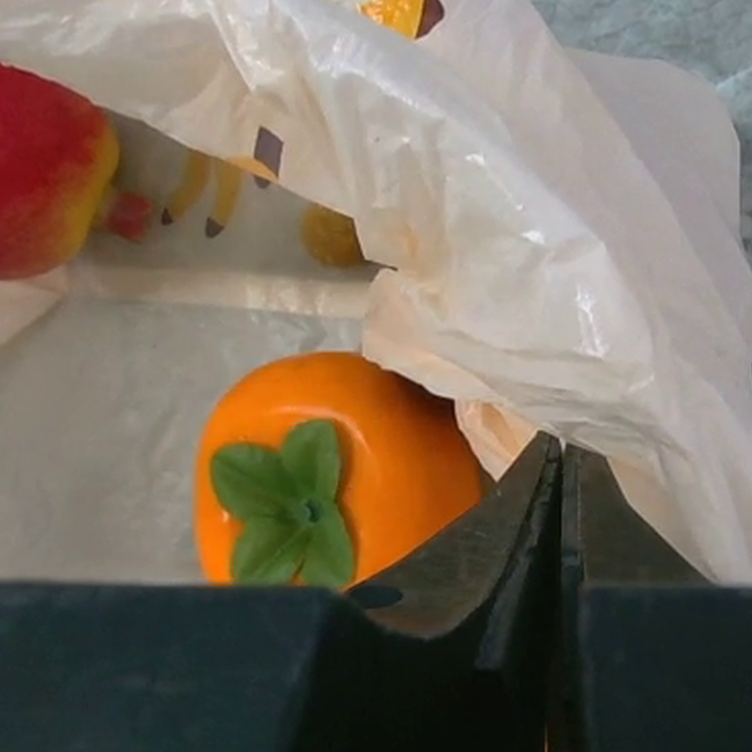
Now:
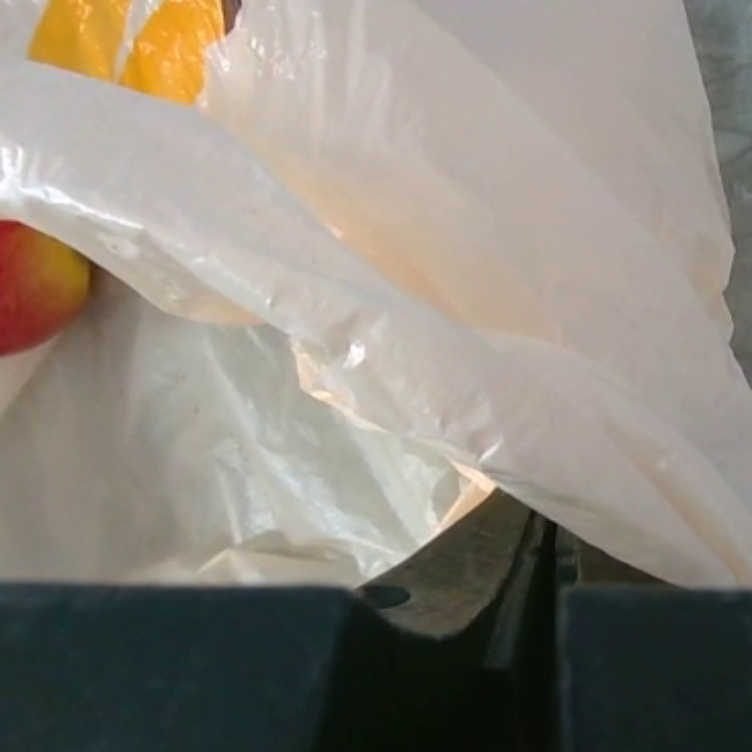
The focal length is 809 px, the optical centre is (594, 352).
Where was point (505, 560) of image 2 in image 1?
on the gripper
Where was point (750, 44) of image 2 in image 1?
out of view
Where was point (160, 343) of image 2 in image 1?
[193, 317]
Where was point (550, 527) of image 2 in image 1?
on the gripper
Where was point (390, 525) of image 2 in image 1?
hidden
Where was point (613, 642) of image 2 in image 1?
on the gripper
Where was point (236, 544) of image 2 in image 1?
hidden
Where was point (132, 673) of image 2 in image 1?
on the gripper
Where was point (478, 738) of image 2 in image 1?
on the gripper
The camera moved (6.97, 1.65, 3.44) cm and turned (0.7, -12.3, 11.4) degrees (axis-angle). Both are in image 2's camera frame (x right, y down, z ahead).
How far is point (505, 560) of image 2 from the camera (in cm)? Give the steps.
Match in image 1: it moves with the camera, so can't triangulate
Depth by eye ~ 8.7 cm
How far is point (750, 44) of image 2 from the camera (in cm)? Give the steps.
Match in image 1: out of view, so can't triangulate
Depth by eye ~ 17.1 cm
